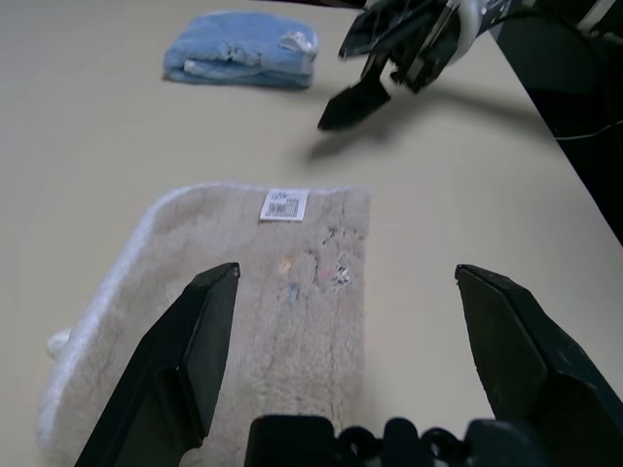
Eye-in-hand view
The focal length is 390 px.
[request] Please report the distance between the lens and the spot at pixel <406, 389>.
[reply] 0.198 metres
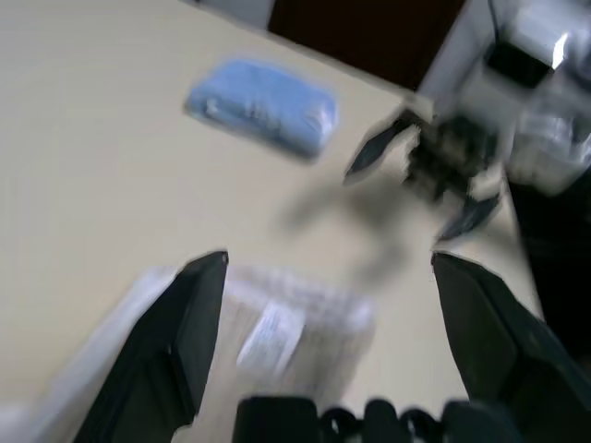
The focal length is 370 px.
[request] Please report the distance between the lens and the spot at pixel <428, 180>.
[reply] 0.319 metres
